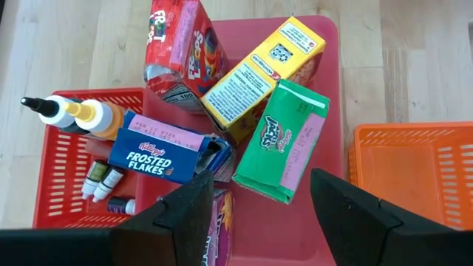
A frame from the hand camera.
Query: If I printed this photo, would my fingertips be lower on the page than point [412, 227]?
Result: No.
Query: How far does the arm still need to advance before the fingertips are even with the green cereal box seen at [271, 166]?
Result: Looks like 4.2 centimeters.
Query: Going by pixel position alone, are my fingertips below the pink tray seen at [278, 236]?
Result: No.
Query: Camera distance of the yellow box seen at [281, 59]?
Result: It's 21.3 centimeters away.
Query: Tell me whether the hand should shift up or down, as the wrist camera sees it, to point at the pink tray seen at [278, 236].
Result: Needs to go down.
